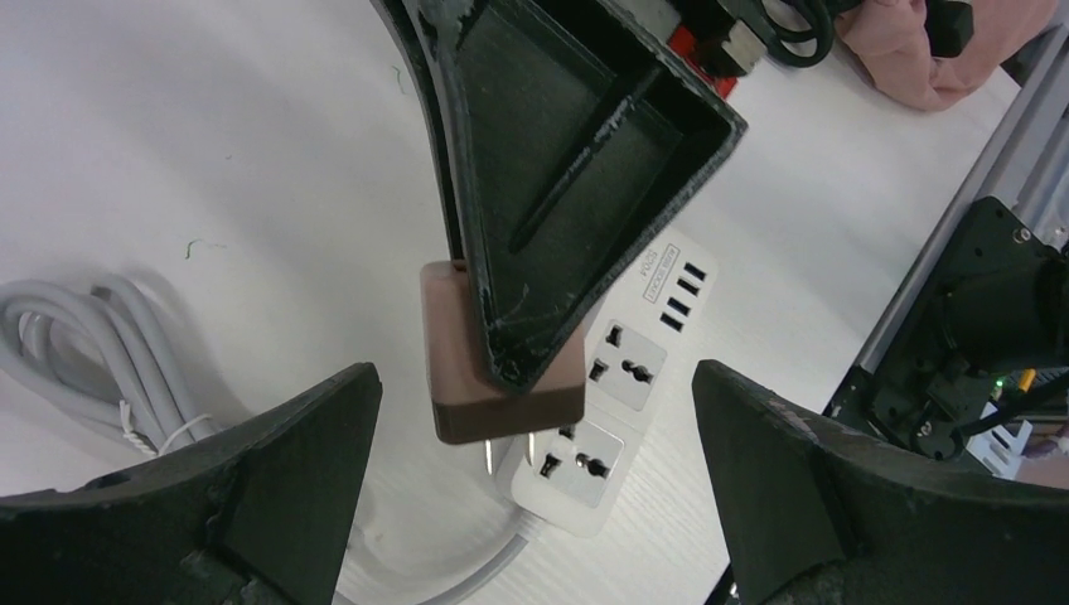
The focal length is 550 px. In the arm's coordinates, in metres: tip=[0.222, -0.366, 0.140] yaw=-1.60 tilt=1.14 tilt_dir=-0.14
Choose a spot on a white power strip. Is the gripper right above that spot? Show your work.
White power strip: pixel (566, 484)
Going straight down, the gripper lands at: (536, 372)
Gap right in the picture ~ 0.037 m
Gap up in the picture ~ -0.038 m
Picture right, in the arm's axes = (cos(yaw), sin(yaw)) = (cos(-1.60), sin(-1.60)) = (-0.029, -1.000)
Picture up, in the arm's axes = (-sin(yaw), cos(yaw)) = (1.000, -0.029)
Move = gap right * picture right + gap up * picture up = 0.037 * (-0.029, -1.000) + (-0.038) * (1.000, -0.029) = (-0.039, -0.036) m
New position = tip + move = (0.222, -0.366) + (-0.039, -0.036) = (0.183, -0.402) m
Distance to move = sqrt((-0.039)**2 + (-0.036)**2) = 0.053 m
Lined up (within 0.02 m)? 0.053 >= 0.02, so no
